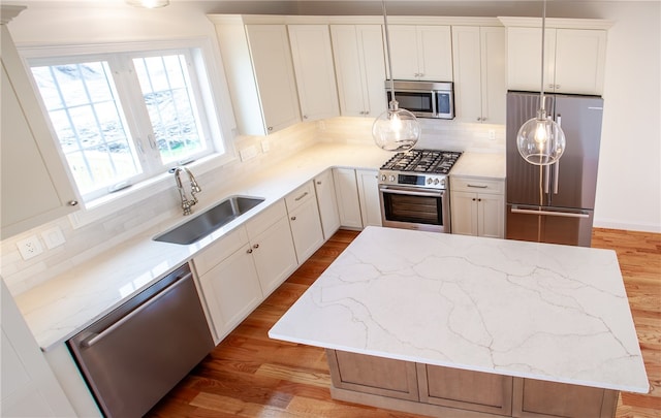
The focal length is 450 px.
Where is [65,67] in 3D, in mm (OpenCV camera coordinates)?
(-1682, -898, 2854)

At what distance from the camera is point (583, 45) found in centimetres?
328

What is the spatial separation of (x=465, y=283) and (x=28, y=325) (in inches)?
87.3

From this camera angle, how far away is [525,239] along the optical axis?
3.96 meters

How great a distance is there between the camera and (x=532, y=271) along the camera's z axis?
7.63ft

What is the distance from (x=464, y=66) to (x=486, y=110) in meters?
0.44

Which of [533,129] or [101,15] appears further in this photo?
[101,15]

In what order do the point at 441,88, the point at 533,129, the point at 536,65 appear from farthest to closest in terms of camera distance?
the point at 441,88 > the point at 536,65 > the point at 533,129

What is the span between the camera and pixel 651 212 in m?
4.18

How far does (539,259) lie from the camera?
7.97 feet

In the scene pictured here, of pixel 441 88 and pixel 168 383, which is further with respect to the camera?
pixel 441 88

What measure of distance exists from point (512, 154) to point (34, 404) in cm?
354

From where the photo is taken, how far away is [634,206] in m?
4.22

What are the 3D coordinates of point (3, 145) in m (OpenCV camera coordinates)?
(-1.51, -0.30, 2.08)

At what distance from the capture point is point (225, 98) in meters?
3.93

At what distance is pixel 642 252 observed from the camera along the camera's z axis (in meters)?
3.93

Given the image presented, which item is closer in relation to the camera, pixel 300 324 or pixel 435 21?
pixel 300 324

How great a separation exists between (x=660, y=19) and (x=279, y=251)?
3588 millimetres

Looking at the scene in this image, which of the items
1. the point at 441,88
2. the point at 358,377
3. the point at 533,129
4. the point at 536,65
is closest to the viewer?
the point at 533,129

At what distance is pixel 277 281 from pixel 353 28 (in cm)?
244

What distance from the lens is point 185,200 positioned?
351 centimetres

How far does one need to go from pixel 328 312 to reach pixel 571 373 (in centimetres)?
107

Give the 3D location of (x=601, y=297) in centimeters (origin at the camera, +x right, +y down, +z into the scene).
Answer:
(125, 41, 208)
